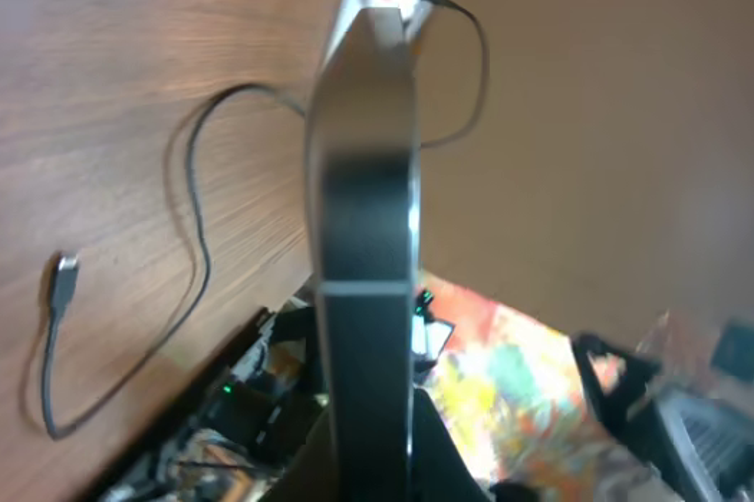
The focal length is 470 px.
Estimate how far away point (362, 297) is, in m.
0.050
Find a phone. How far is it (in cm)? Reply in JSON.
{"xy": [362, 231], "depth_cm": 4.6}
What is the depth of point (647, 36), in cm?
72.0
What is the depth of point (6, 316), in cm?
23.3
